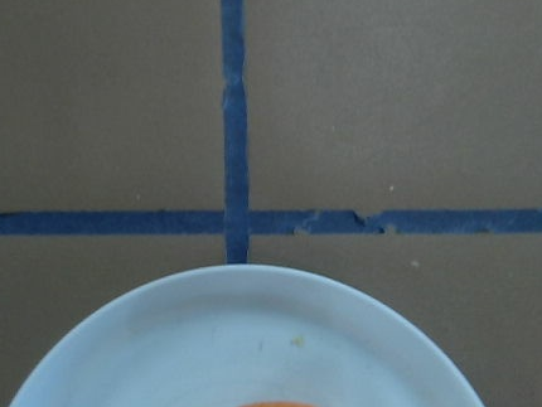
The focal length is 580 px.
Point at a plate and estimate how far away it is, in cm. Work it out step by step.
Pixel: (202, 343)
Endpoints: (17, 396), (477, 396)
Size in the image = 477 − 17 = 460 px
Actual size ≈ 16.0 cm
Distance = focal length × actual size / size in the image = 580 × 16.0 / 460 = 20.2 cm
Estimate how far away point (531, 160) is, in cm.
23.8
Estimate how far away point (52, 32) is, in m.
0.250
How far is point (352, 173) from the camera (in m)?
0.238
